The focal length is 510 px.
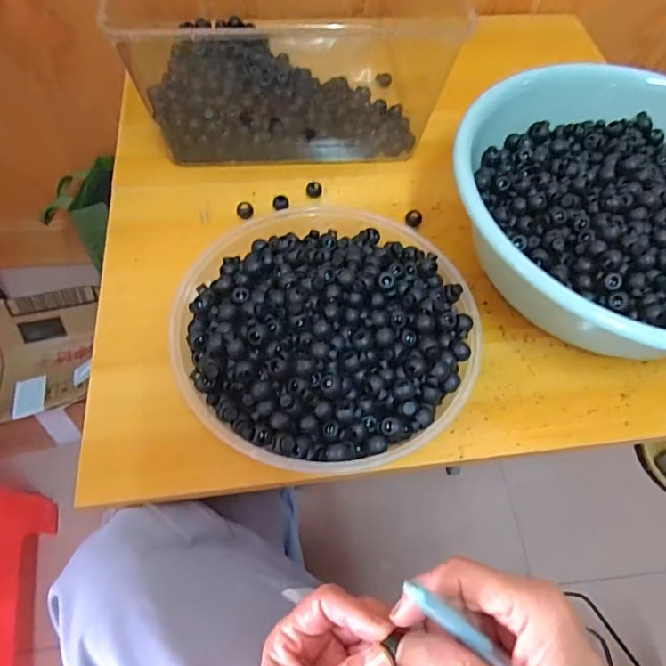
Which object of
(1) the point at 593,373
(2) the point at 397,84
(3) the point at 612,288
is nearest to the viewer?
(3) the point at 612,288

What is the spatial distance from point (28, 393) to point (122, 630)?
0.580m

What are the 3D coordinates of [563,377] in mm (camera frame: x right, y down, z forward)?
(187, 37, 413)

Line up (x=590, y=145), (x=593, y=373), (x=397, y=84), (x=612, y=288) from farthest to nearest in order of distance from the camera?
(x=397, y=84)
(x=590, y=145)
(x=593, y=373)
(x=612, y=288)

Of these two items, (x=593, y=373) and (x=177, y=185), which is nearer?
(x=593, y=373)

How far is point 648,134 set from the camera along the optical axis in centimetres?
48.0

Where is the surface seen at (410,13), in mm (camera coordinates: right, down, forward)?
(100, -413, 656)

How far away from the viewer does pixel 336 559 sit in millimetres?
796

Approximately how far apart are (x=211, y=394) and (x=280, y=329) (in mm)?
67

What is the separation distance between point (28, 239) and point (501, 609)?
3.669 feet

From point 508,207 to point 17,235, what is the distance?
0.992m

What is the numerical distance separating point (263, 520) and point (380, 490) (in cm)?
45.8

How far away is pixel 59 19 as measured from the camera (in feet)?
2.182

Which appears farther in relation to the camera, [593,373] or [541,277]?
[593,373]

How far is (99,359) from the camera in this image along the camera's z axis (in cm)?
39.7

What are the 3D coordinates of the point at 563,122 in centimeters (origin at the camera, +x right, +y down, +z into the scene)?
(22.3, -20.4, 49.0)

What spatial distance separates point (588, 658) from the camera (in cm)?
21.7

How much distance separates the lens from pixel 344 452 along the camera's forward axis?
0.343 metres

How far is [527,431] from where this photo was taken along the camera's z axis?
38.5 centimetres

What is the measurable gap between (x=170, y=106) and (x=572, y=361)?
420 millimetres

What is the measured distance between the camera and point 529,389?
15.94 inches

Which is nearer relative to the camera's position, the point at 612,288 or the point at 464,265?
the point at 612,288

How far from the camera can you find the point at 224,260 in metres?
0.417
